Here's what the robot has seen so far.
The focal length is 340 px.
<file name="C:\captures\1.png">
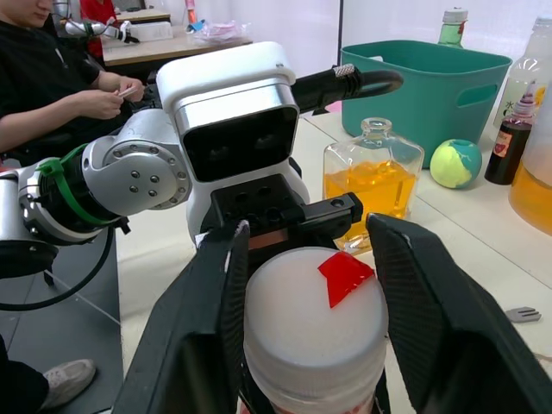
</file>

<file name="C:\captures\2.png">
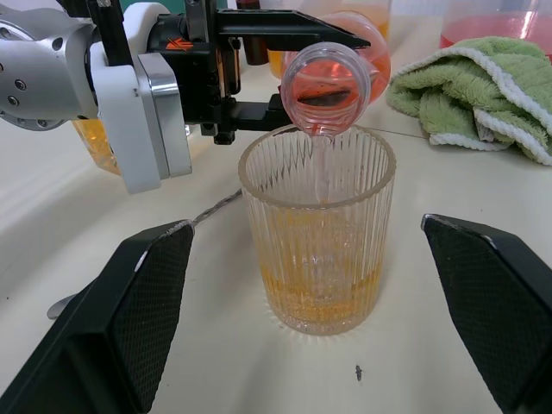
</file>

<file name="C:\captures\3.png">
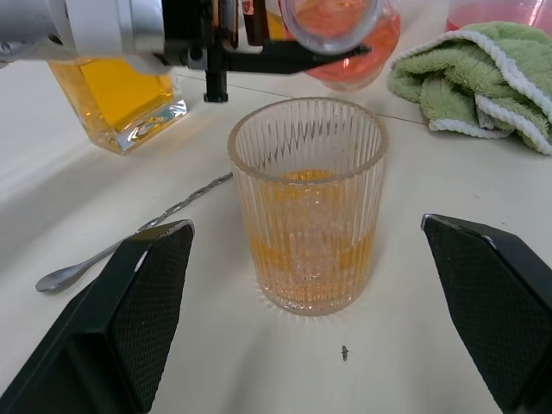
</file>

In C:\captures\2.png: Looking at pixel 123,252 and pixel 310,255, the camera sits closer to pixel 123,252.
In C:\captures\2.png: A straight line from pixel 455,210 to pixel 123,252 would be 23.6 cm long.
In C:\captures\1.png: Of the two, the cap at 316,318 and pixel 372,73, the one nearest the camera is the cap at 316,318.
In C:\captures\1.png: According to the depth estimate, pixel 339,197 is 15.1 cm from the camera.
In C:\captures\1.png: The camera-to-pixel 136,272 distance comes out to 36.1 cm.
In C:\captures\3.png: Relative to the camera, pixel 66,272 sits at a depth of 21.6 cm.
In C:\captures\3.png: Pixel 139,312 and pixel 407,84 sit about 33.9 cm from each other.
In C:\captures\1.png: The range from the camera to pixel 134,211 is 23.3 cm.
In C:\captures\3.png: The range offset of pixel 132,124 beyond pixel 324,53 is 12.5 cm.
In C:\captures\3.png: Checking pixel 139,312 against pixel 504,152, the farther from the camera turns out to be pixel 504,152.
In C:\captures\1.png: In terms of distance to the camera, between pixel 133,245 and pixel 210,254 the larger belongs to pixel 133,245.
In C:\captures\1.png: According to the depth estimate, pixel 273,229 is 13.4 cm from the camera.
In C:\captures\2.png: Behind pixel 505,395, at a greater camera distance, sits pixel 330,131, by 9.5 cm.
